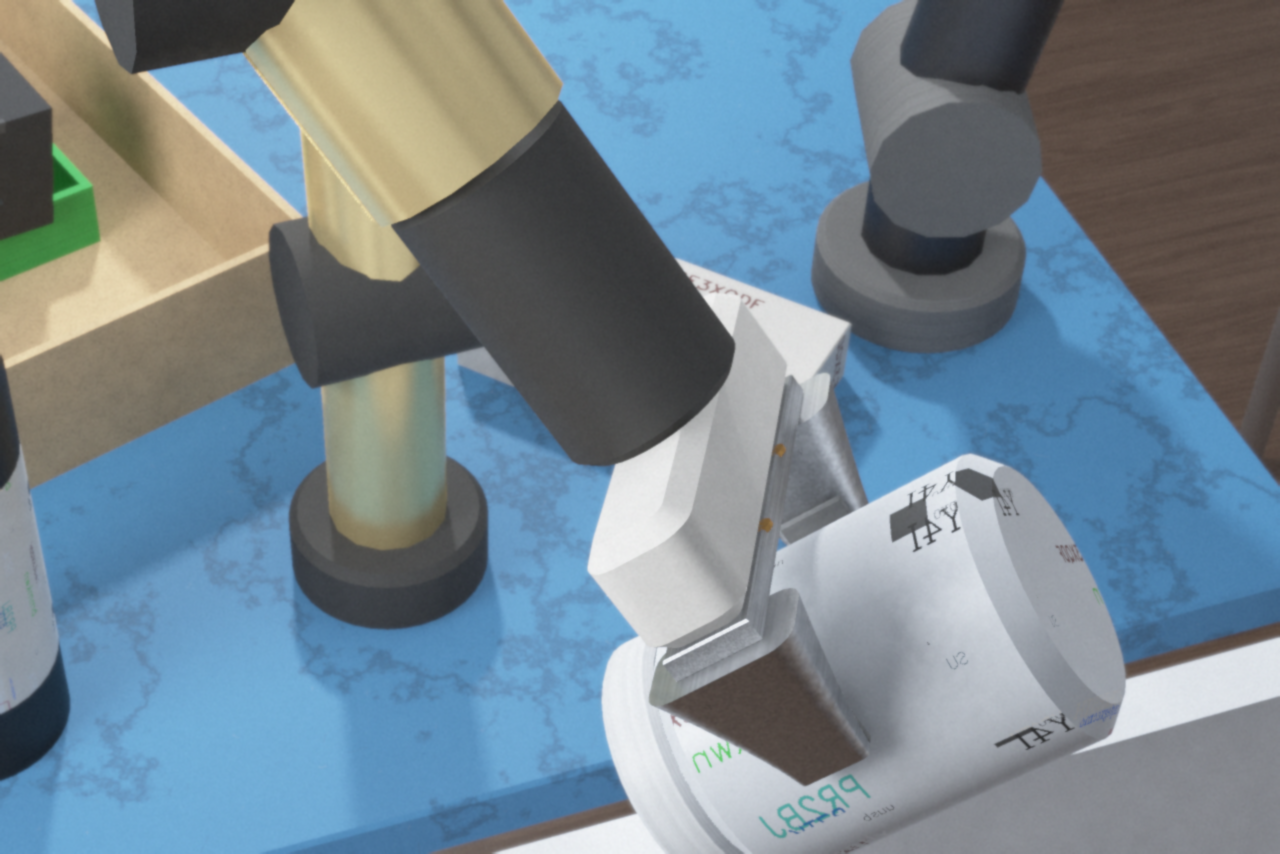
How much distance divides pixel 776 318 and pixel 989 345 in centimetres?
11.8

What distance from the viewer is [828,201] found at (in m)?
1.218

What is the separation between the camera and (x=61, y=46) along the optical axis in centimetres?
121.0

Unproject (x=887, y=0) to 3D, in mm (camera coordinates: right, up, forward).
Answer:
(145, 250, 1354)

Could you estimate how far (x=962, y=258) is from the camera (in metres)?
1.124

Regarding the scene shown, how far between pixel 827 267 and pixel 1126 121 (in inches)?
62.53

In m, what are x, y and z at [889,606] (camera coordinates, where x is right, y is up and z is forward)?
(0.055, -0.039, 0.508)

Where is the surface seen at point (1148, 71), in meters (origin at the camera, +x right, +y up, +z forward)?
(0.594, 0.415, 2.701)

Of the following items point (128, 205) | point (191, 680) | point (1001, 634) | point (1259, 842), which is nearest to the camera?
point (1001, 634)

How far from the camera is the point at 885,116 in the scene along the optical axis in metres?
1.057

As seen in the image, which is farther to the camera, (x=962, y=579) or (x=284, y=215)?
(x=284, y=215)

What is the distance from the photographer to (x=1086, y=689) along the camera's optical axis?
0.506 meters

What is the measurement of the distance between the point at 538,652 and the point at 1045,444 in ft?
0.896

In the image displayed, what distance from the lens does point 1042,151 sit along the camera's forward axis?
2.582 metres

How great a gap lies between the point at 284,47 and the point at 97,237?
0.723 m

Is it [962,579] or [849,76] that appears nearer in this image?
[962,579]

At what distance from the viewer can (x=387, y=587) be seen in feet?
3.182

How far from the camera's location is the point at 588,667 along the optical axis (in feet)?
3.230

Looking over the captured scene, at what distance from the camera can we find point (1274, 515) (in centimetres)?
106.9

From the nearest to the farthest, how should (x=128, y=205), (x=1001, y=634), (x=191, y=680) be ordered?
(x=1001, y=634) → (x=191, y=680) → (x=128, y=205)

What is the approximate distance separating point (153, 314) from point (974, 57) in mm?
384

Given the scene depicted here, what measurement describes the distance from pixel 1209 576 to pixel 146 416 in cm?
48.9

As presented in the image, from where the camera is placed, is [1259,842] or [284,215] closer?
[1259,842]
